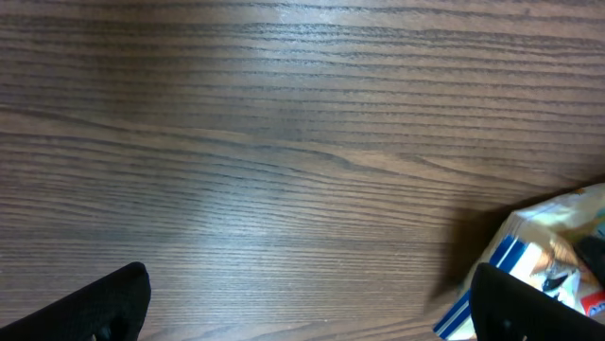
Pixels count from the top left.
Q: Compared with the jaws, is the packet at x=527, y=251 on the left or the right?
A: right
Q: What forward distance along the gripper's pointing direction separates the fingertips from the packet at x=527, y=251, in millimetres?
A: approx. 111 mm
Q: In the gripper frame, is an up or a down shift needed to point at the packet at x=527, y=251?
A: down
